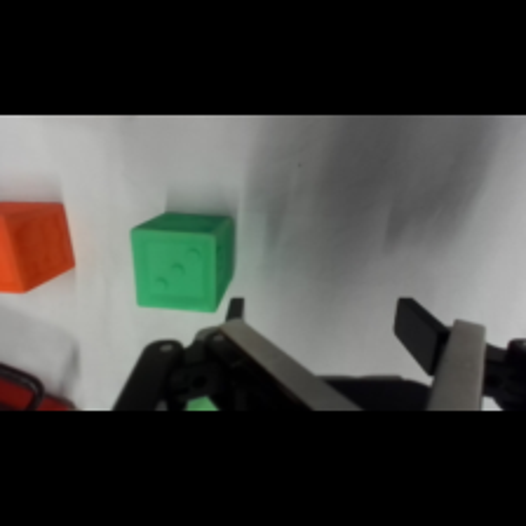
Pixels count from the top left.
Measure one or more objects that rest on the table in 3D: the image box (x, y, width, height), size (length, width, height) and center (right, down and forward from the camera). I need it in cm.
1. green cube: [132, 214, 103, 98], [5.7, 5.6, 5.3], [-5.1, -0.4, 20.4] cm

